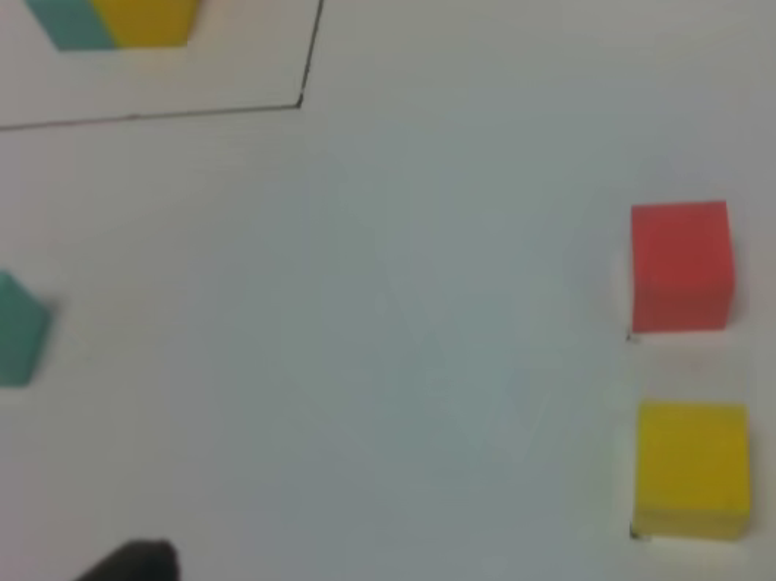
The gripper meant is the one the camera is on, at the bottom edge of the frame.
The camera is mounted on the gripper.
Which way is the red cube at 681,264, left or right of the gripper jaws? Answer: right
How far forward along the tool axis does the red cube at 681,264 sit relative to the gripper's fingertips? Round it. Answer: 25cm
